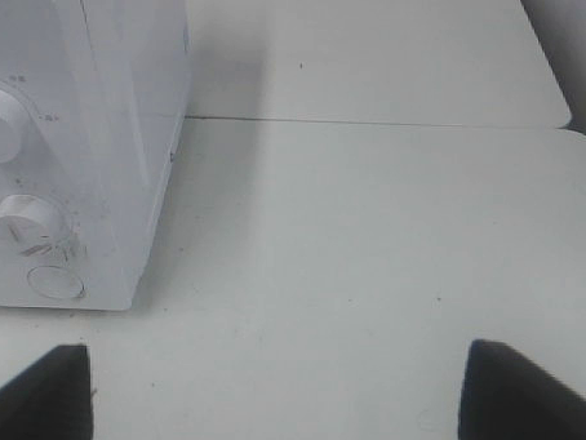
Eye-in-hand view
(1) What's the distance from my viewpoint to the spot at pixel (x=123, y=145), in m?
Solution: Maybe 0.401 meters.
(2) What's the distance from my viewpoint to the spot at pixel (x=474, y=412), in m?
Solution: Maybe 0.115 meters.
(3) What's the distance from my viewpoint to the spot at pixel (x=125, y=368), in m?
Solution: Maybe 0.435 meters.
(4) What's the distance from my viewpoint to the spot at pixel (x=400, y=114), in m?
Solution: Maybe 0.650 meters.
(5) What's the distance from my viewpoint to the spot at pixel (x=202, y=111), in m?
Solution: Maybe 0.645 meters.
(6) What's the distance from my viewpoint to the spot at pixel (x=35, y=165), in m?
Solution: Maybe 0.352 meters.
